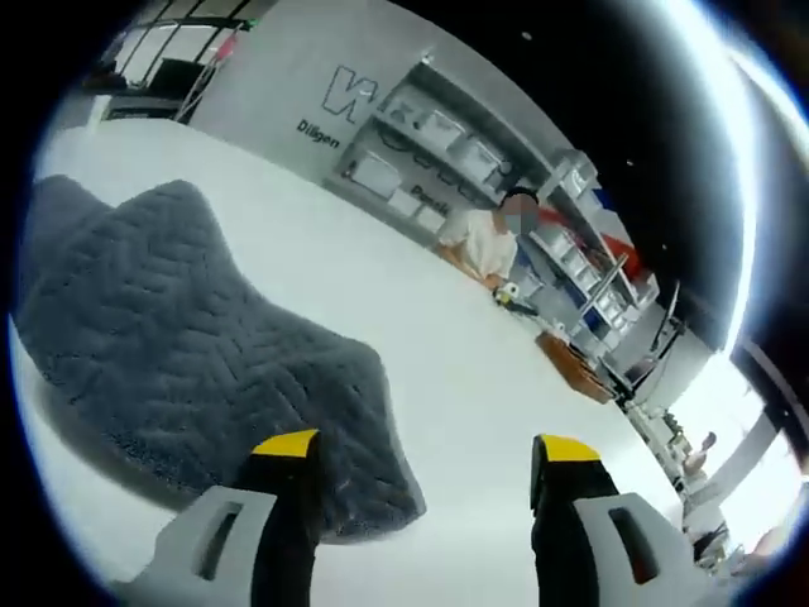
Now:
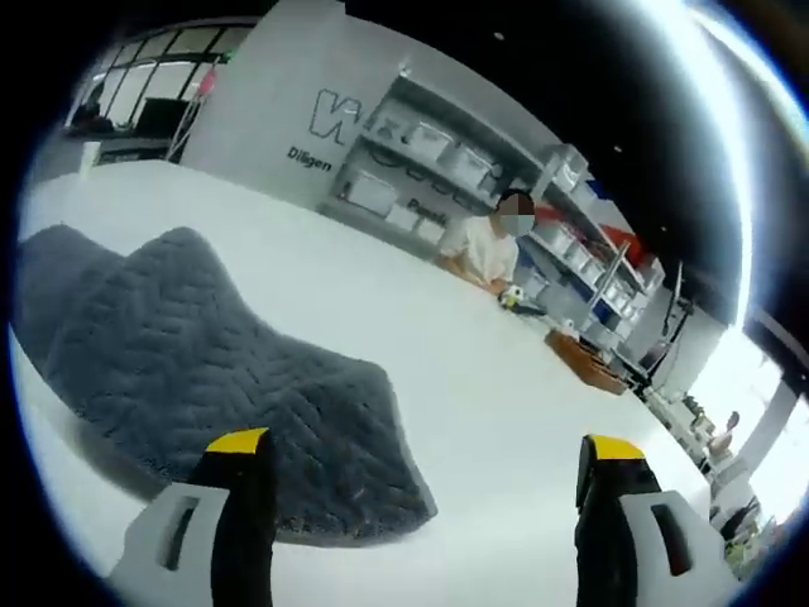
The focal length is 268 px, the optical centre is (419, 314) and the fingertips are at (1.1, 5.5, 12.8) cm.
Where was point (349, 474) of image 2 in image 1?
[334, 463]
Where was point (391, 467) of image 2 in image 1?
[379, 458]
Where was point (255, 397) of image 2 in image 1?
[239, 371]
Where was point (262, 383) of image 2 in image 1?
[246, 355]
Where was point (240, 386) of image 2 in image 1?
[223, 356]
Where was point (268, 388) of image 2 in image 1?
[253, 361]
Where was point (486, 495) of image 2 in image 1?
[473, 493]
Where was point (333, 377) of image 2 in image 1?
[323, 355]
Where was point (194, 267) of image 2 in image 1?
[187, 223]
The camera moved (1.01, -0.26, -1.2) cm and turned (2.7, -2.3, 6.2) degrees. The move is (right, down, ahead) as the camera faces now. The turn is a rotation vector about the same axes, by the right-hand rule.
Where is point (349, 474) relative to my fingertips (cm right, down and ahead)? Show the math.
In image 1: (334, 463)
Lens distortion: too large to triangulate
Depth by eye ≈ 13.4 cm
Right of the camera ≈ -4.1 cm
Down from the camera ≈ 9.4 cm
From the fingertips = (right, down, depth) - fingertips = (-4.1, 9.4, 13.4) - (1.1, 5.5, 12.8) = (-5.2, 3.9, 0.6) cm
Between the fingers? no
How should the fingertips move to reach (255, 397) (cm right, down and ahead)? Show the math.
In image 1: (239, 371)
Lens distortion: too large to triangulate
Depth by eye ≈ 14.2 cm
Right of the camera ≈ -10.4 cm
Down from the camera ≈ 5.3 cm
From the fingertips = (right, down, depth) - fingertips = (-10.4, 5.3, 14.2) - (1.1, 5.5, 12.8) = (-11.5, -0.2, 1.4) cm
Between the fingers? no
